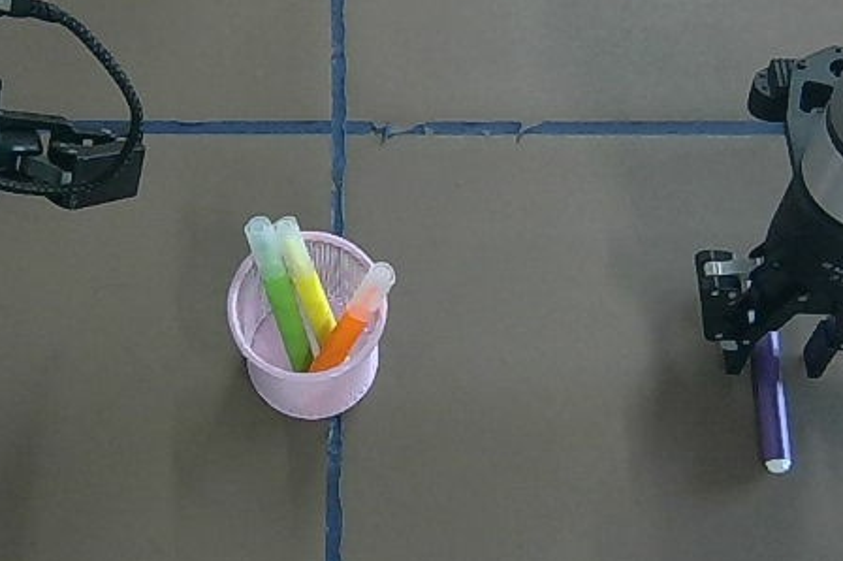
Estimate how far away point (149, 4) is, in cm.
93.3
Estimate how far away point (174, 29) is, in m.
0.928
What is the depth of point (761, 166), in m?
0.892
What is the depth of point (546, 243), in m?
0.869
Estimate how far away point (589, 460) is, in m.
0.818
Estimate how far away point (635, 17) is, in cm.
93.4
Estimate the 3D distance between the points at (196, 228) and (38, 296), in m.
0.111
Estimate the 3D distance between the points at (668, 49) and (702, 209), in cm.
12.4
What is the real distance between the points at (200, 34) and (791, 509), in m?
0.506
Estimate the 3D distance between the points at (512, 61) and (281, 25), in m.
0.165
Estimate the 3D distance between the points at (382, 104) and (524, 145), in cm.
10.1
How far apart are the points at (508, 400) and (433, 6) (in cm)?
29.3
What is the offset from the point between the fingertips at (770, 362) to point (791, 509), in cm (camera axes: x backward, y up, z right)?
2.2, -8.9, 0.6
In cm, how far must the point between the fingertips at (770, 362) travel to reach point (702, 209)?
11.5
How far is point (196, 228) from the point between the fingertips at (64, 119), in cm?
15.3
